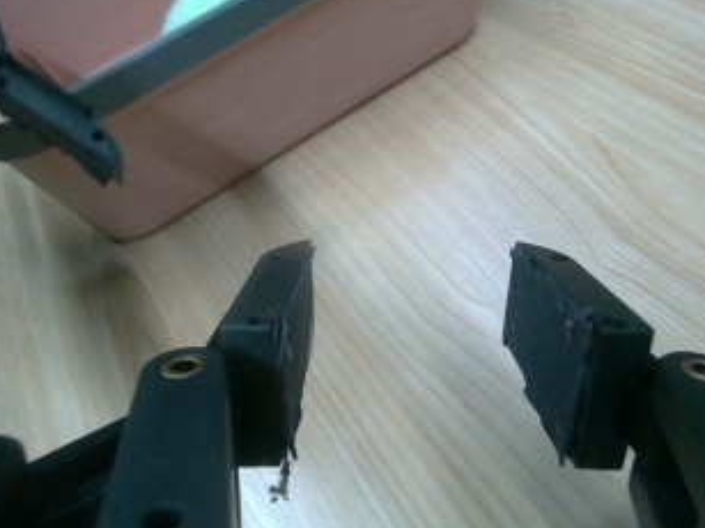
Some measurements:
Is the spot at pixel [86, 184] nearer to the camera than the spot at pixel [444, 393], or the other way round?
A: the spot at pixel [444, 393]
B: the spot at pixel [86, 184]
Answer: A
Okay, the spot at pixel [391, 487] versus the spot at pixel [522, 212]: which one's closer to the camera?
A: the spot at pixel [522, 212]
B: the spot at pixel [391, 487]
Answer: B
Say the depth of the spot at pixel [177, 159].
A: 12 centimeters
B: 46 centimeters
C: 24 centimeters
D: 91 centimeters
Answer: C
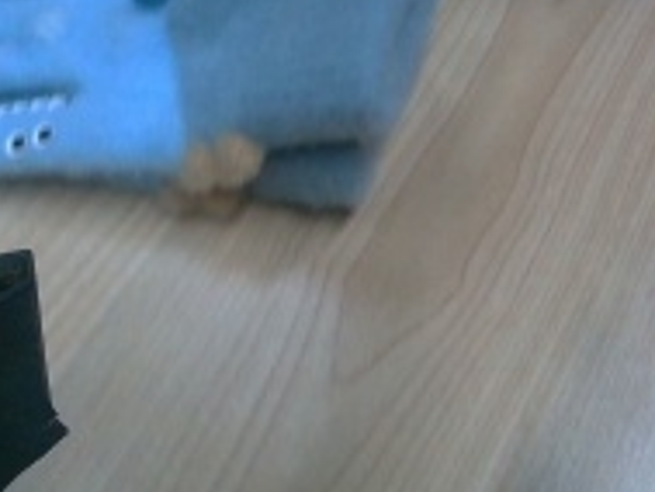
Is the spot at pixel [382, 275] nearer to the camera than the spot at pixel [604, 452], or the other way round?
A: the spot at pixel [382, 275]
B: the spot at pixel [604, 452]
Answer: B
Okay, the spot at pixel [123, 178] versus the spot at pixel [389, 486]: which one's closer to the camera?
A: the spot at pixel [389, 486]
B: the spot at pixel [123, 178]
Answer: A
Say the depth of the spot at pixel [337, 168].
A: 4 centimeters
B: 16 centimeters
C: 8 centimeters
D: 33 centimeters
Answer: B
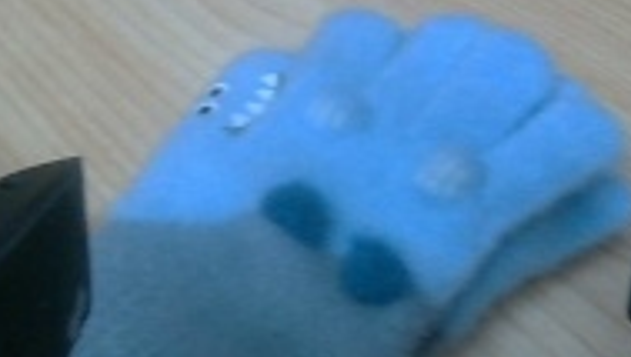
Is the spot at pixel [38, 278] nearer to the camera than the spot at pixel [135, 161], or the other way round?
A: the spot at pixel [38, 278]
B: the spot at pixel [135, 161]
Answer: A
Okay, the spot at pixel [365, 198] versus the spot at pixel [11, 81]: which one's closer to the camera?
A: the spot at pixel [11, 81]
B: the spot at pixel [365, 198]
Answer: B
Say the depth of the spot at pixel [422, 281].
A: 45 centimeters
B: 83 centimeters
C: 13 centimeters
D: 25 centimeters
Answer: C
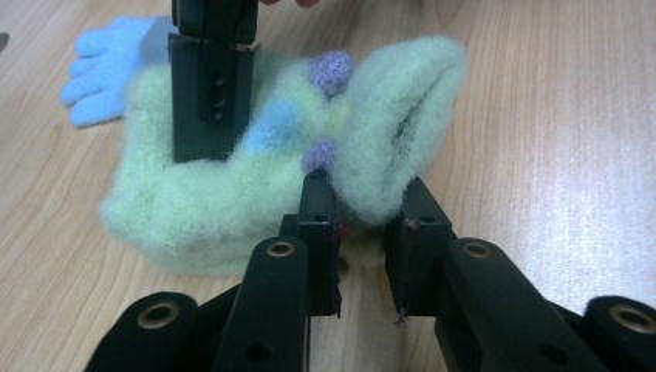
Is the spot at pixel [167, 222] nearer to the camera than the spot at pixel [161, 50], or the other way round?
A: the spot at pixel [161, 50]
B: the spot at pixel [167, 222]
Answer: B
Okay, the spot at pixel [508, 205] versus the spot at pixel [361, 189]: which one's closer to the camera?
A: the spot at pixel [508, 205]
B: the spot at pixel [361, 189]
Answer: B
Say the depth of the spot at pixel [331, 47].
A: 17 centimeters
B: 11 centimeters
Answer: A
